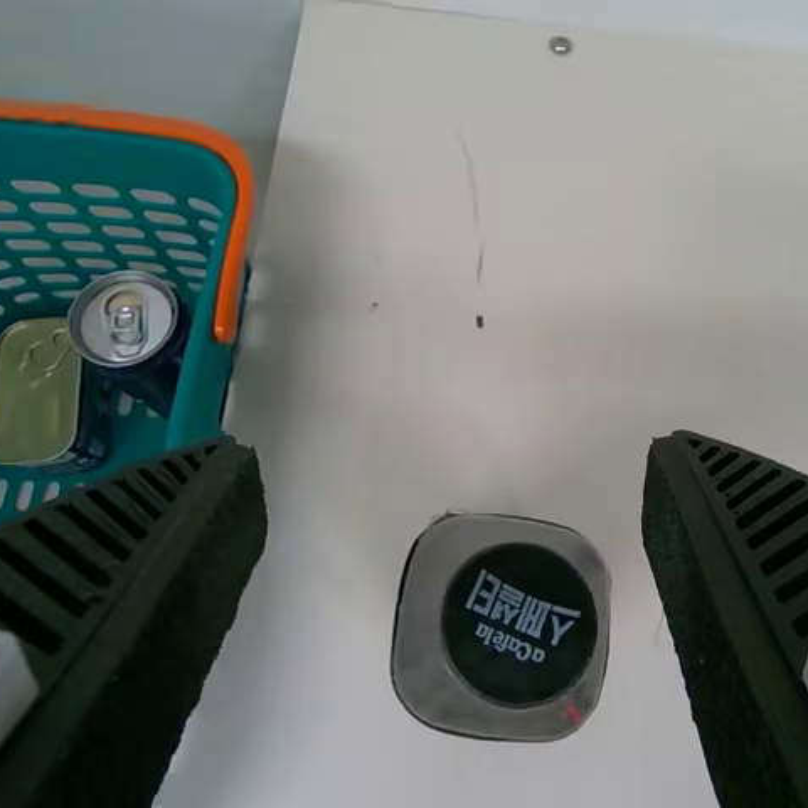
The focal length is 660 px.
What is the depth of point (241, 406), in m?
0.34
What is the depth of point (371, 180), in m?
0.39
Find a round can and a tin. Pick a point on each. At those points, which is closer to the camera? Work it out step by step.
Round can: pixel (127, 318), depth ≈ 33.7 cm
Tin: pixel (49, 404), depth ≈ 42.2 cm
Depths: 33.7 < 42.2
Closer to the camera: round can
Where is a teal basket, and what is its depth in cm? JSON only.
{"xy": [71, 202], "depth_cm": 38.9}
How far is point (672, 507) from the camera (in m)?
0.10
